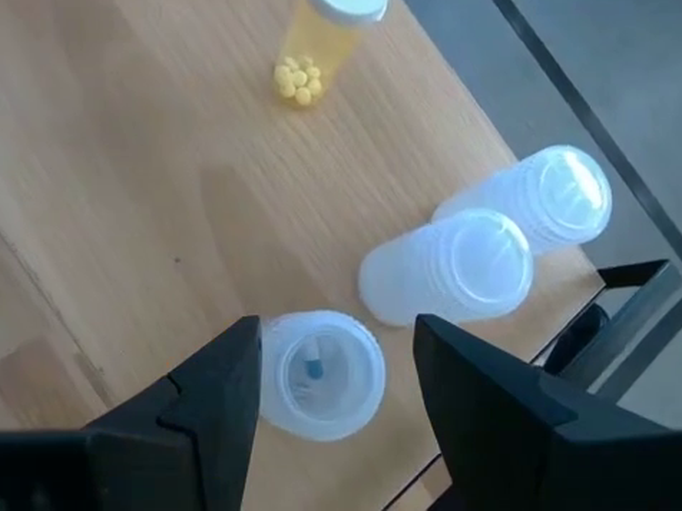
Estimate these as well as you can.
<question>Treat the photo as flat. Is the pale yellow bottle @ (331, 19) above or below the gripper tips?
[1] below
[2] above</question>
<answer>2</answer>
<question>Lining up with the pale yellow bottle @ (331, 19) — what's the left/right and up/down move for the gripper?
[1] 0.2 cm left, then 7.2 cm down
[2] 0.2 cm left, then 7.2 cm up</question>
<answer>2</answer>
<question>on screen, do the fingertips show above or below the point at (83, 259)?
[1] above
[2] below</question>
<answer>2</answer>
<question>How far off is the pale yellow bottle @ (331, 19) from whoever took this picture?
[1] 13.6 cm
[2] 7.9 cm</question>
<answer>1</answer>
